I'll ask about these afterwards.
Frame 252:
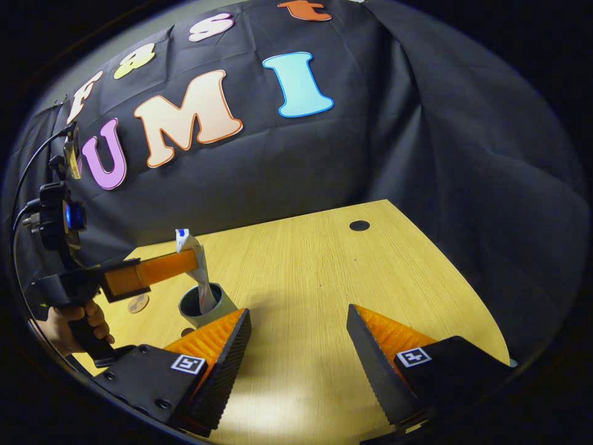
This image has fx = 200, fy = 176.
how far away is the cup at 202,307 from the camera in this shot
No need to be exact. Maybe 0.24 m.
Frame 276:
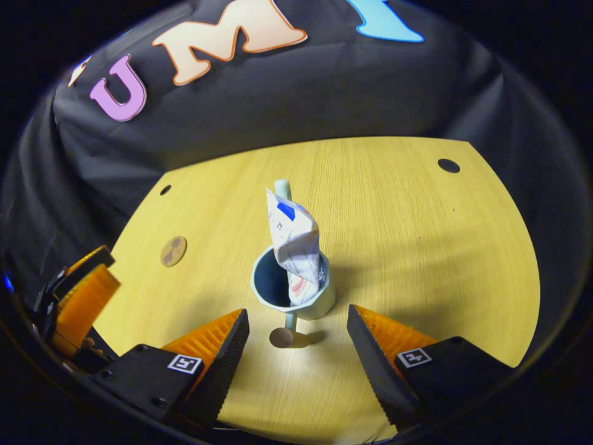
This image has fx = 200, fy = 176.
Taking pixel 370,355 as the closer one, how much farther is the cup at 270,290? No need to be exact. Looks like 0.12 m.
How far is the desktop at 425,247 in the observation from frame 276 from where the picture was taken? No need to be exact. It's 0.25 m away.
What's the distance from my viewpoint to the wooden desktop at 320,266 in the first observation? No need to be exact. I'd estimate 0.40 m.
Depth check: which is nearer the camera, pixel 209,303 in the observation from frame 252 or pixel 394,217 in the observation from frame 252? Pixel 209,303 in the observation from frame 252, by the look of it.
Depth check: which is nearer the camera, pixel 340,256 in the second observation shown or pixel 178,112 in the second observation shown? Going with pixel 340,256 in the second observation shown.
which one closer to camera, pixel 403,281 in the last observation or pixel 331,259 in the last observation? Pixel 403,281 in the last observation is closer to the camera.
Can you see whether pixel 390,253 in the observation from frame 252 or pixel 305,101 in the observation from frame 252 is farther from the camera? Pixel 305,101 in the observation from frame 252 is further away.
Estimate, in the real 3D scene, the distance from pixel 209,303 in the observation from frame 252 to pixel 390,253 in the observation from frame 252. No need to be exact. They're about 0.36 m apart.
